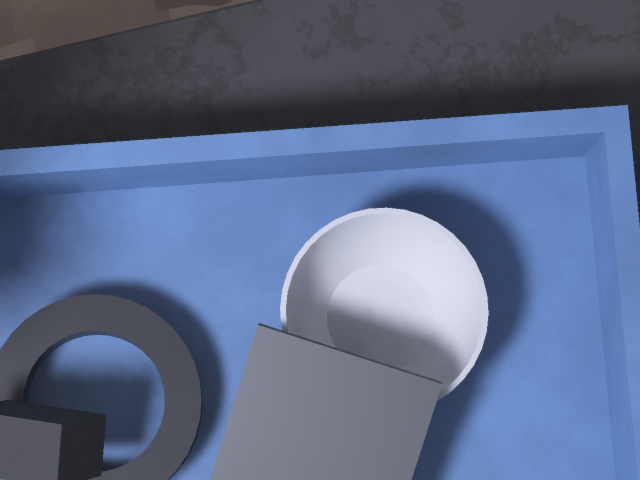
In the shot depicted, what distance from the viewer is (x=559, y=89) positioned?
125.1 cm

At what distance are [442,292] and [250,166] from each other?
12.8cm

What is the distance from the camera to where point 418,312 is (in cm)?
122.5

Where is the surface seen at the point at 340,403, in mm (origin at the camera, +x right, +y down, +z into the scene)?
(11, 86, 1171)

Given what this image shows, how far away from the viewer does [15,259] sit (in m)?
1.228

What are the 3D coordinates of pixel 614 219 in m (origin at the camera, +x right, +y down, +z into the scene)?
(0.154, -0.011, 1.166)

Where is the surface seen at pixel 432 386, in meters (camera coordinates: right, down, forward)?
(0.059, 0.077, 1.165)

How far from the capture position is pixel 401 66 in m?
1.251

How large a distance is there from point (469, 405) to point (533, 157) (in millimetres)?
142

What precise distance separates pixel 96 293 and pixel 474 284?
0.208 m

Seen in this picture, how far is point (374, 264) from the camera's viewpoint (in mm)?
1227

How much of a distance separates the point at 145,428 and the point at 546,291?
0.234 m

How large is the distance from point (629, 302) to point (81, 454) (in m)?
0.295

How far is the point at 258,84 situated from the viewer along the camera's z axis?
124.8cm

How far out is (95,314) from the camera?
47.27 inches

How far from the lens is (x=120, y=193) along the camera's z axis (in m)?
1.234

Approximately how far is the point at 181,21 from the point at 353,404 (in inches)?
9.61

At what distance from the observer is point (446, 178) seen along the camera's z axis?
1240 mm
